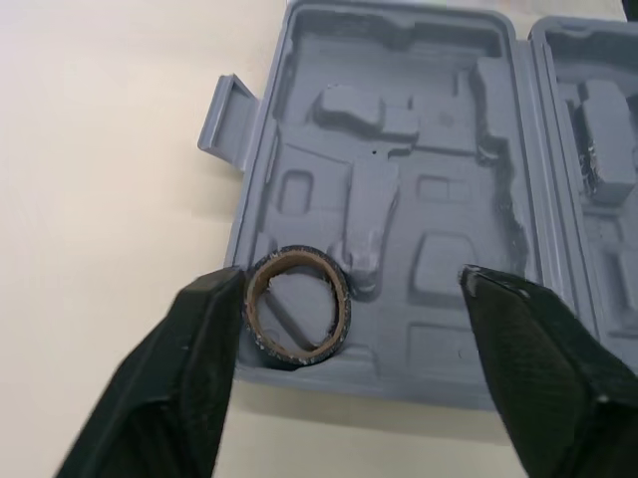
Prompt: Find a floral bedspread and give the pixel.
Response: I can't answer that: there isn't a floral bedspread in the photo.

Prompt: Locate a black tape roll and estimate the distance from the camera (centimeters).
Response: (296,306), 14.7cm

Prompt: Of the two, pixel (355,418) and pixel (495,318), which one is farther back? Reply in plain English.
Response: It's pixel (355,418).

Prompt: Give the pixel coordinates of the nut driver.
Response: I don't see any nut driver in this image.

